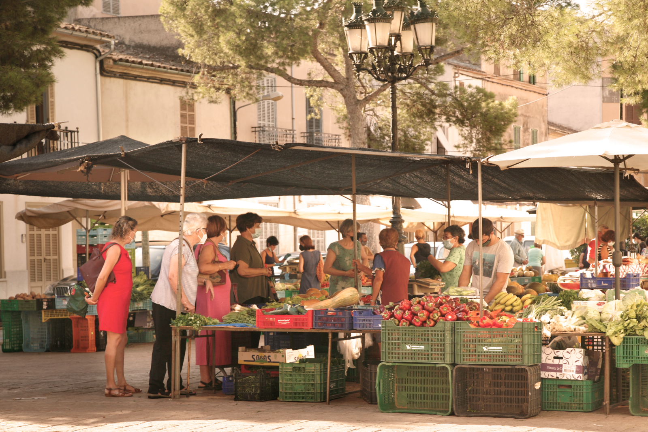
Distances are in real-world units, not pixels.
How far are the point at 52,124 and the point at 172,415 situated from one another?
15.9ft

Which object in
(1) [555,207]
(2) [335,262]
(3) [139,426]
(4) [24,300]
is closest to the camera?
(3) [139,426]

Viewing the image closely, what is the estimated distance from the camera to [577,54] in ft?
79.2

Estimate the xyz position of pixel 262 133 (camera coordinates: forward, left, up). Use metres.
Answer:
(51.14, 2.16, 2.88)

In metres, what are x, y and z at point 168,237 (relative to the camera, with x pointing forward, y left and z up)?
(44.84, 4.77, -0.65)

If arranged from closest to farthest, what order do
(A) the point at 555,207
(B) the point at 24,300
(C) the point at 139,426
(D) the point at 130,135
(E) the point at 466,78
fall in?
(C) the point at 139,426 < (B) the point at 24,300 < (A) the point at 555,207 < (D) the point at 130,135 < (E) the point at 466,78

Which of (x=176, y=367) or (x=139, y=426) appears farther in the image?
(x=176, y=367)

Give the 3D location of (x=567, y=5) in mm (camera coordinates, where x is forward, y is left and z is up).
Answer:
(25161, -4207, 3637)

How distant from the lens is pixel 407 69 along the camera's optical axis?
2271 cm

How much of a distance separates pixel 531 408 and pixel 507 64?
18.0 m

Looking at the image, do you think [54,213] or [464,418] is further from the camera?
[54,213]

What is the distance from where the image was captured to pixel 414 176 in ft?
63.1

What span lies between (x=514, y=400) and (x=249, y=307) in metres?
3.94

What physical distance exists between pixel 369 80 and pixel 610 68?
15343 mm

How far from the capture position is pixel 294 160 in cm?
1568

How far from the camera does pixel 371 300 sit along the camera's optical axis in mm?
16357

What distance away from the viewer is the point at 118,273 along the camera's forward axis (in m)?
14.1

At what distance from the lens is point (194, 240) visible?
570 inches

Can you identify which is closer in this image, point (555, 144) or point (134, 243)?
point (555, 144)

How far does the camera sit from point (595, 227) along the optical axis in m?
28.2

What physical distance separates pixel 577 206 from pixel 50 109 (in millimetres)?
15423

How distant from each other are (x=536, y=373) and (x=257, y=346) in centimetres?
457

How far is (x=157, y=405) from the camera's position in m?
13.6
